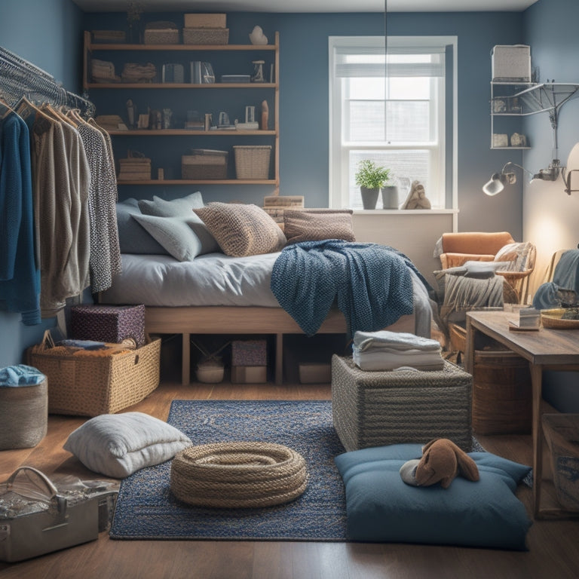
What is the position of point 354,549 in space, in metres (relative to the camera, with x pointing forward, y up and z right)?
(2.15, -0.74, 0.19)

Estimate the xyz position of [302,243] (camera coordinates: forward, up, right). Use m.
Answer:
(4.79, 0.30, 0.08)

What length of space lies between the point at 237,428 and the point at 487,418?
43.2 inches

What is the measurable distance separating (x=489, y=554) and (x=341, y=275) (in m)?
2.24

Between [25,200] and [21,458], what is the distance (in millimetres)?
1050

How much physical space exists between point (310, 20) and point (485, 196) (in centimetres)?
212

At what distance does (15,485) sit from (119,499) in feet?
1.26

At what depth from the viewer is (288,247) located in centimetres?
477

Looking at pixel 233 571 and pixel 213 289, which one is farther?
pixel 213 289

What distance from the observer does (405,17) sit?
251 inches

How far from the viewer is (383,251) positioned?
4.37m

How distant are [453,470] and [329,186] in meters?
4.43

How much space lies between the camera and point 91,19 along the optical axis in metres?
6.27

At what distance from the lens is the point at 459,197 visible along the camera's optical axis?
6.50 meters

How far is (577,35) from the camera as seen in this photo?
5.11 m

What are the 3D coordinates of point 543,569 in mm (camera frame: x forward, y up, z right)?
(2000, -746, 678)

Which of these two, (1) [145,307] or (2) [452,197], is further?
(2) [452,197]

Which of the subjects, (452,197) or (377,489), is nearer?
(377,489)

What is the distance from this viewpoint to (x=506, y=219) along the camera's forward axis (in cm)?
652

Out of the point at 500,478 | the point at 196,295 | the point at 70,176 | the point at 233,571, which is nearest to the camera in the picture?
the point at 233,571

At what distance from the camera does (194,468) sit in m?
2.43

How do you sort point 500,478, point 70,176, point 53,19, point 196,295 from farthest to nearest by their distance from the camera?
point 53,19 → point 196,295 → point 70,176 → point 500,478

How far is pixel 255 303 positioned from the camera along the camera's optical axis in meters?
4.23
